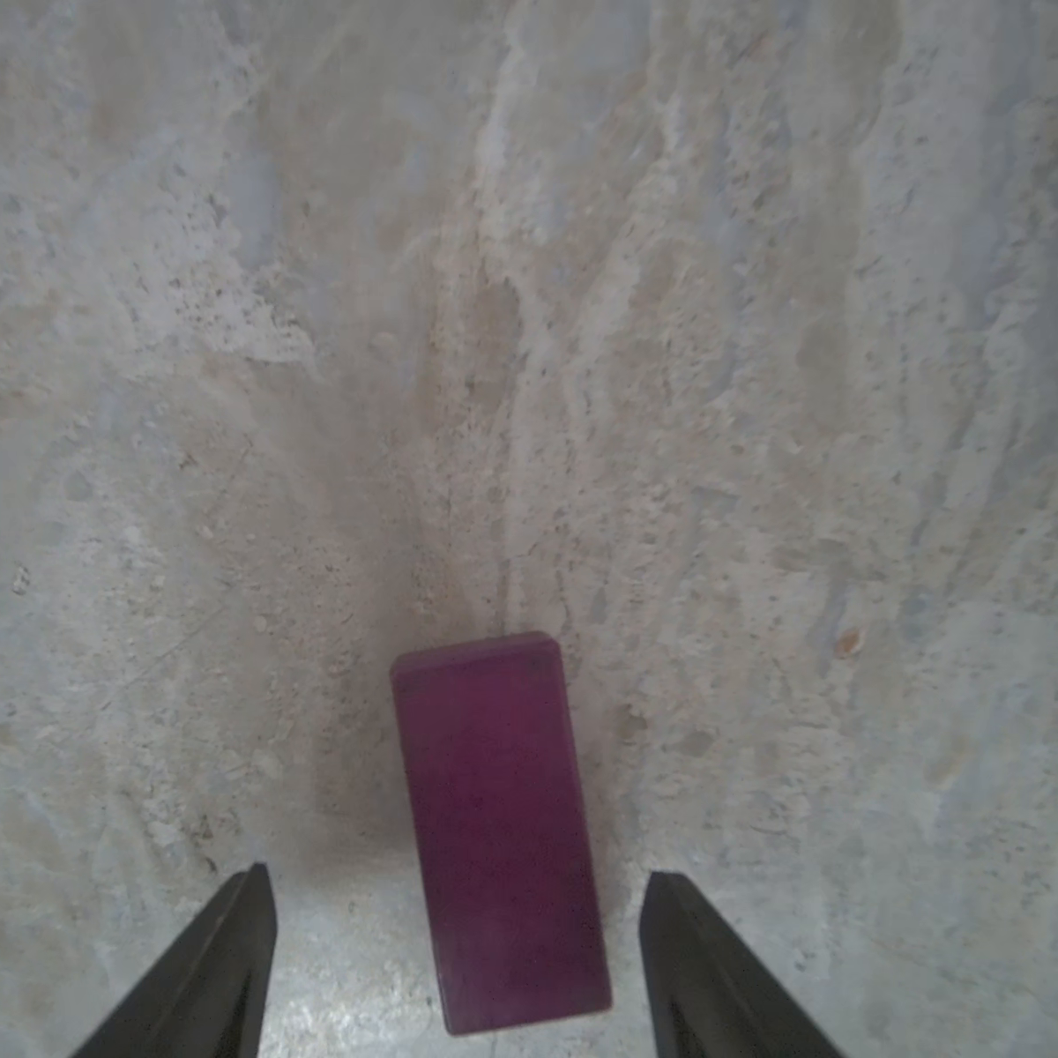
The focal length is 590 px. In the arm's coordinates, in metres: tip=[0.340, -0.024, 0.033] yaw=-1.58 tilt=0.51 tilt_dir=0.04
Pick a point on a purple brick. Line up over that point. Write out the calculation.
Purple brick: pixel (500, 824)
Spot straight below the gripper: (464, 884)
Offset right in the image ≈ 0.006 m
Offset up in the image ≈ 0.009 m
Image right, in the arm's axes = (cos(yaw), sin(yaw)) = (cos(-1.58), sin(-1.58)) = (-0.009, -1.000)
Image up, in the arm's axes = (-sin(yaw), cos(yaw)) = (1.000, -0.009)
Move = offset right · image right + offset up · image up = 0.006 · (-0.009, -1.000) + 0.009 · (1.000, -0.009) = (0.009, -0.006) m
Target = tip + move = (0.340, -0.024) + (0.009, -0.006) = (0.349, -0.030) m
Length of the move = √(0.009² + (-0.006)²) = 0.011 m
Lined up to begin with (within 0.02 m)? 0.011 < 0.02, so yes
